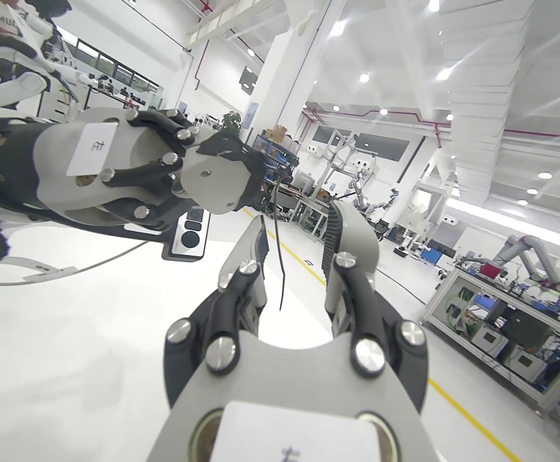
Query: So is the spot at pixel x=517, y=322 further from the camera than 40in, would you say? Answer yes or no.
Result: yes
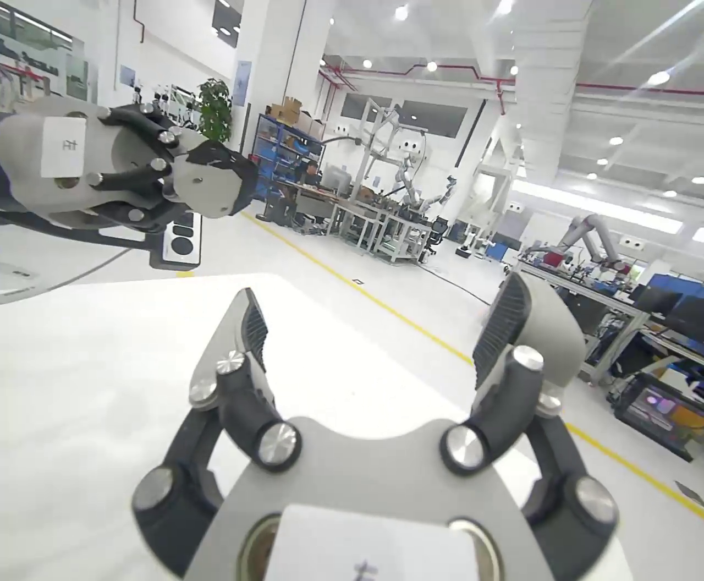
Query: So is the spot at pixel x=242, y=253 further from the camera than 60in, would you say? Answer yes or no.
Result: yes
